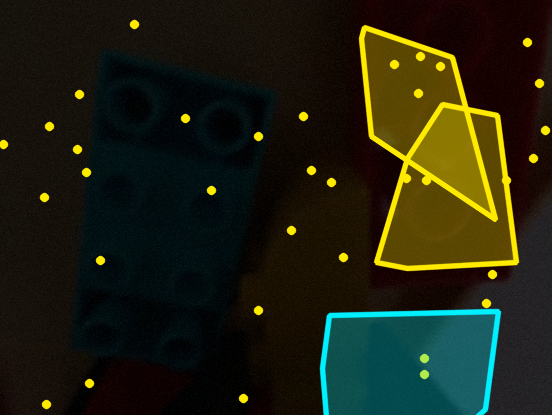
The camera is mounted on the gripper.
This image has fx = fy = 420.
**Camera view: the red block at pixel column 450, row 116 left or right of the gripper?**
Right.

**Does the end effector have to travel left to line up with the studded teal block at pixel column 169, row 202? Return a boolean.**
True

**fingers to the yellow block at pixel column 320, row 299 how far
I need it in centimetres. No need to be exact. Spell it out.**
Two centimetres.

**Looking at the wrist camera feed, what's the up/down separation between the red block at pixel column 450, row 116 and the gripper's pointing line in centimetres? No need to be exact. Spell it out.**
Up five centimetres.

